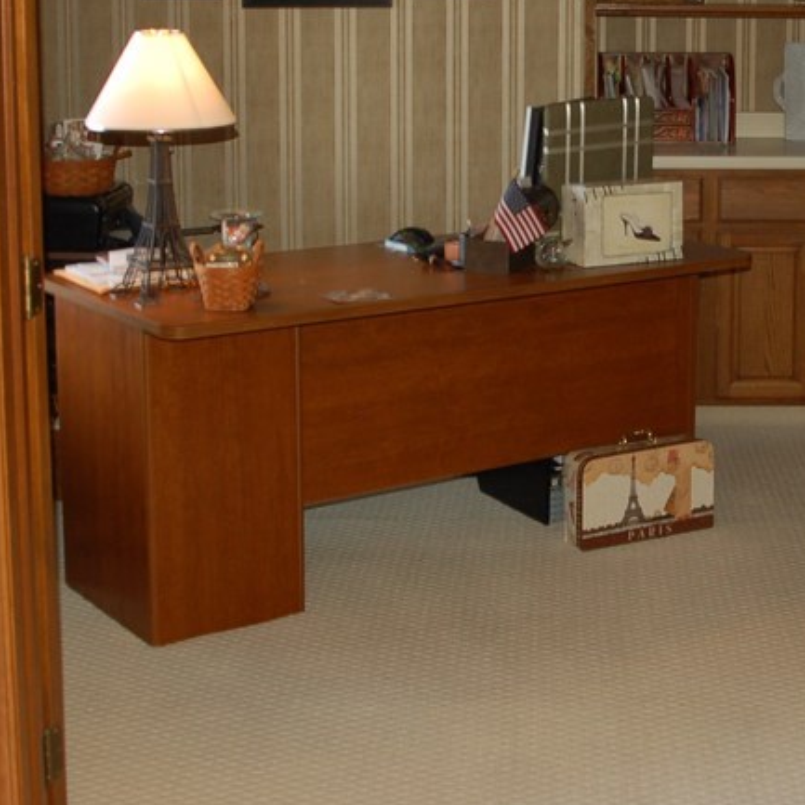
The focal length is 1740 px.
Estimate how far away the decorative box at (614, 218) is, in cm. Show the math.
Endpoints: (560, 224), (684, 224)
True size ≈ 32.1 cm
Apparent size = 684 - 560 = 124 px
Distance from the camera = focal length * true size / apparent size = 1740 * 32.1 / 124 = 450.4 cm
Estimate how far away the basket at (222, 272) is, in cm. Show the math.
Endpoints: (193, 270), (261, 270)
True size ≈ 15.3 cm
Apparent size = 261 - 193 = 68 px
Distance from the camera = focal length * true size / apparent size = 1740 * 15.3 / 68 = 391.5 cm
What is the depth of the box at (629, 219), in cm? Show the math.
Endpoints: (561, 224), (684, 224)
True size ≈ 32.1 cm
Apparent size = 684 - 561 = 123 px
Distance from the camera = focal length * true size / apparent size = 1740 * 32.1 / 123 = 454.1 cm
